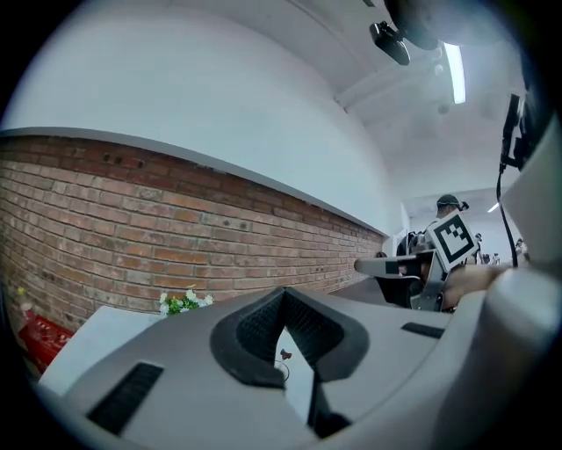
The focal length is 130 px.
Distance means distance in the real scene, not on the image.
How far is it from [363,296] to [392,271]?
1068 mm

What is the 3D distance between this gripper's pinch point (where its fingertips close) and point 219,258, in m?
0.545

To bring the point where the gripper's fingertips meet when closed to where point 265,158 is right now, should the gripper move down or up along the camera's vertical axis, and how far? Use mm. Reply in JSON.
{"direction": "up", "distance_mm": 351}

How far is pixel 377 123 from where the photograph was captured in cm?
149.8

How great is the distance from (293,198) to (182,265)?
70.4 centimetres

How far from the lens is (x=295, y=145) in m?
0.684

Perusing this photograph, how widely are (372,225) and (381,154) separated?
1811 millimetres

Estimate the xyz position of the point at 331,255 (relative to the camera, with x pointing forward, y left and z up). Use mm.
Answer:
(1038, -417, -264)

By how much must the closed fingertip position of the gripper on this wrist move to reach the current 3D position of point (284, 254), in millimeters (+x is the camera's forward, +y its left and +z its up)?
(656, -11, -129)

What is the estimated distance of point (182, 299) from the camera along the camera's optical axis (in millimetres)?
357

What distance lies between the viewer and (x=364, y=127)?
160.7cm

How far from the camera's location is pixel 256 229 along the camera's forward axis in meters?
0.677

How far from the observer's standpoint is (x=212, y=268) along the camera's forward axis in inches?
21.25

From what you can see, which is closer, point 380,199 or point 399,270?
point 399,270

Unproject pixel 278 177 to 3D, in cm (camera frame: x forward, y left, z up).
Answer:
(60.7, 1.0, 22.0)

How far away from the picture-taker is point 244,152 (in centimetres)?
51.1

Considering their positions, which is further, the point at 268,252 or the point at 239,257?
the point at 268,252

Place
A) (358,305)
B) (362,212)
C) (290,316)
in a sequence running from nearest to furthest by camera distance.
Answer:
1. (358,305)
2. (290,316)
3. (362,212)

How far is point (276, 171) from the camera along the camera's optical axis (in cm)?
59.9

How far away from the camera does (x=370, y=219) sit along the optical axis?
4.156 ft

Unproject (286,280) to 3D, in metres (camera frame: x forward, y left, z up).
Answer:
(0.765, -0.035, -0.349)

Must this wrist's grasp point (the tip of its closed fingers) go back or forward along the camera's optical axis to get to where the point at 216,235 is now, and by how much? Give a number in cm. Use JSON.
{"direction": "forward", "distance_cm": 45.1}

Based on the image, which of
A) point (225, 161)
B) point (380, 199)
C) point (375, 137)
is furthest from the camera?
point (375, 137)

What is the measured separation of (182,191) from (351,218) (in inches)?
47.71

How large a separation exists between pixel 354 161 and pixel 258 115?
102.6cm

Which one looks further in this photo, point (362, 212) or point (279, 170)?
point (362, 212)

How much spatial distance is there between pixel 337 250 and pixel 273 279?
0.664 metres
